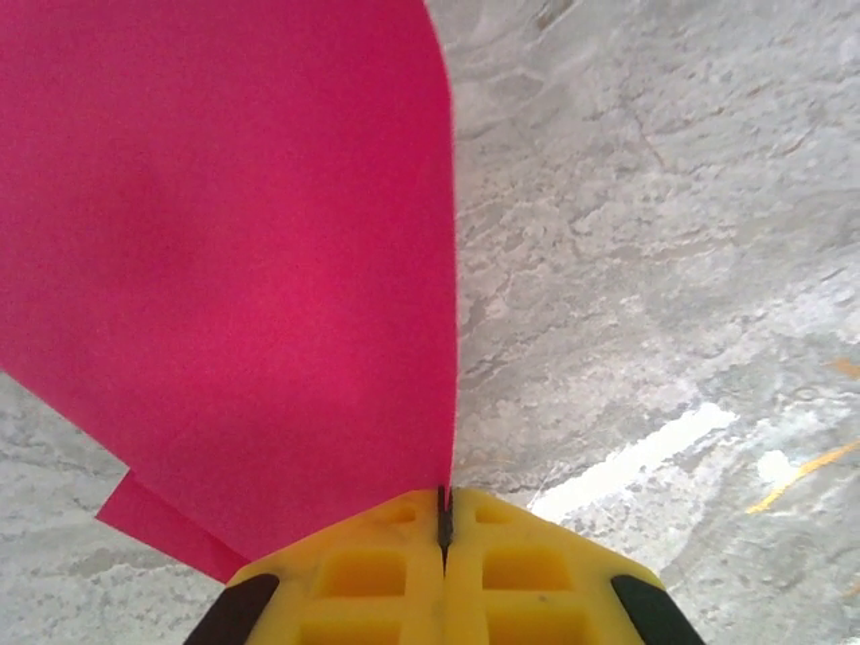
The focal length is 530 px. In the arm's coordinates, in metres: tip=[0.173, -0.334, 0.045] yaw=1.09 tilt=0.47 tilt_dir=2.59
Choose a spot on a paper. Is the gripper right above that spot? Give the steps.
Paper: pixel (229, 268)
Going straight down, the gripper lands at: (438, 471)
Gap right in the picture ~ -0.050 m
Gap up in the picture ~ 0.050 m
Picture right, in the arm's axes = (cos(yaw), sin(yaw)) = (cos(1.09), sin(1.09)) = (0.462, 0.887)
Picture up, in the arm's axes = (-sin(yaw), cos(yaw)) = (-0.887, 0.462)
Move = gap right * picture right + gap up * picture up = -0.050 * (0.462, 0.887) + 0.050 * (-0.887, 0.462) = (-0.067, -0.021) m
Target = tip + move = (0.173, -0.334) + (-0.067, -0.021) = (0.106, -0.355) m
Distance to move = sqrt((-0.067)**2 + (-0.021)**2) = 0.070 m
Lined up (within 0.02 m)? 0.070 >= 0.02, so no
